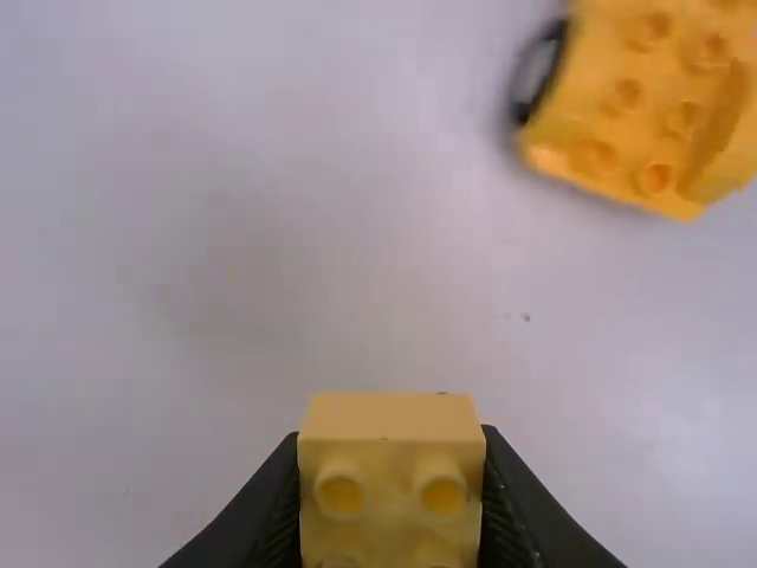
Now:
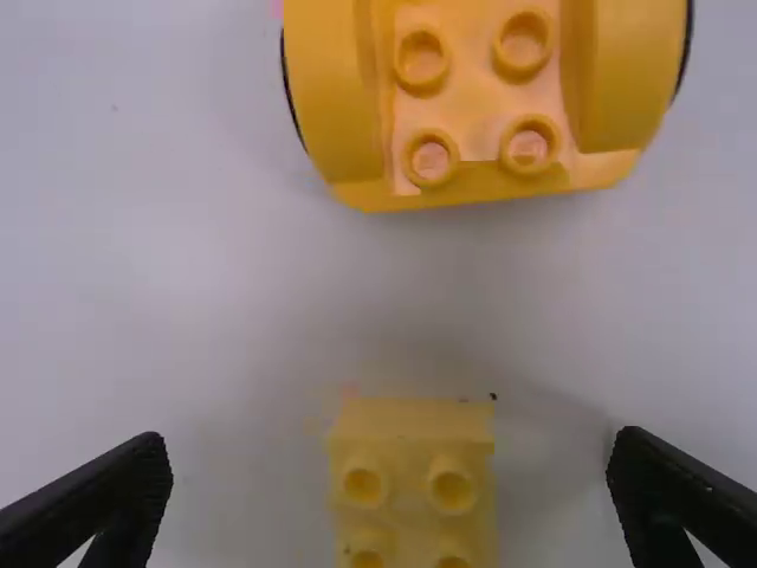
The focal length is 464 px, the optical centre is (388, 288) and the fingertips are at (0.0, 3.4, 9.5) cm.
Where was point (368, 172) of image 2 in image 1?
[559, 146]
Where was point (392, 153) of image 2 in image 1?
[576, 140]
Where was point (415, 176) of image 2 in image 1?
[581, 162]
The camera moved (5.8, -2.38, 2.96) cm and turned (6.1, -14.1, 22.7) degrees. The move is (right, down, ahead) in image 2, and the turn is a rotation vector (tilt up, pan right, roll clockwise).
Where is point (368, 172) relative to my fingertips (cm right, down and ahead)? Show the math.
In image 1: (559, 146)
Lens distortion: small
With the camera's turn undone = (559, 146) rotated by (-6.1, 14.1, -22.7) degrees = (624, 103)
Shift in x = 624 − 368 = 256 px
Pixels from centre = 624 − 388 = 236 px
Depth = (focal length × move right − pixels from centre × move ahead) / shift = (464 × 5.8 − 236 × 2.96) / 256 = (2691.2 − 698.56) / 256 = 1992.64 / 256 = 7.8 cm
Right of the camera = (x − centre x) × depth / focal length = (368 − 388) × 7.8 / 464 = -0.3 cm
Down from the camera = (y − centre y) × depth / focal length = (172 − 288) × 7.8 / 464 = -1.9 cm
From the fingertips = (right, down, depth) − fingertips = (-0.3, -1.9, 7.8) − (0.0, 3.4, 9.5) = (-0.3, -5.3, -1.7) cm
Would closing now pinch that exact spot? no
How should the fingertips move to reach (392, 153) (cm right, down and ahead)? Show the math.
In image 1: (576, 140)
Lens distortion: small
With the camera's turn undone = (576, 140) rotated by (-6.1, 14.1, -22.7) degrees = (640, 89)
Shift in x = 640 − 392 = 248 px
Pixels from centre = 640 − 388 = 252 px
Depth = (focal length × move right − pixels from centre × move ahead) / shift = (464 × 5.8 − 252 × 2.96) / 248 = (2691.2 − 745.92) / 248 = 1945.28 / 248 = 7.8 cm
Right of the camera = (x − centre x) × depth / focal length = (392 − 388) × 7.8 / 464 = 0.1 cm
Down from the camera = (y − centre y) × depth / focal length = (153 − 288) × 7.8 / 464 = -2.3 cm
From the fingertips = (right, down, depth) − fingertips = (0.1, -2.3, 7.8) − (0.0, 3.4, 9.5) = (0.1, -5.7, -1.7) cm
Would closing now pinch that exact spot? no
